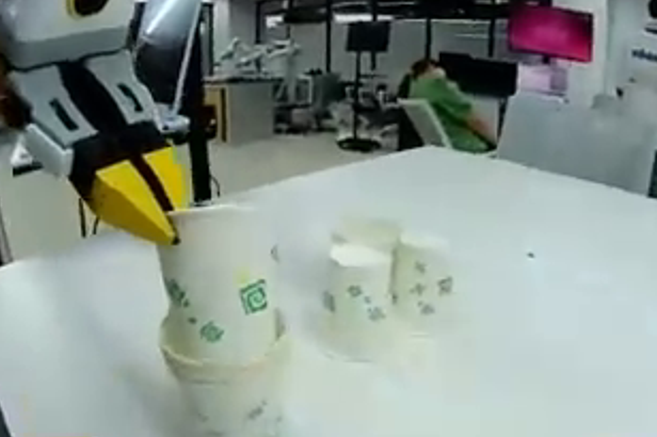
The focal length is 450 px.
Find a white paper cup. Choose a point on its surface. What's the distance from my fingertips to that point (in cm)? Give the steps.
Where the fingertips would meet: at (378, 419), depth: about 12.8 cm
White paper cup: at (421, 273), depth: about 39.5 cm
Forward = object depth - fingertip depth = 39.5 - 12.8 = 26.7 cm
Right of the fingertips: about 6.0 cm
Down from the fingertips: about -2.2 cm
Total distance = sqrt(forward^2 + right^2 + down^2) = sqrt(26.7^2 + 6.0^2 + (-2.2)^2) = 27.5 cm
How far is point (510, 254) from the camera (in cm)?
58.9
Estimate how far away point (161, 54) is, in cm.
66.3
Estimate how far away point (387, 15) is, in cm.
511.8
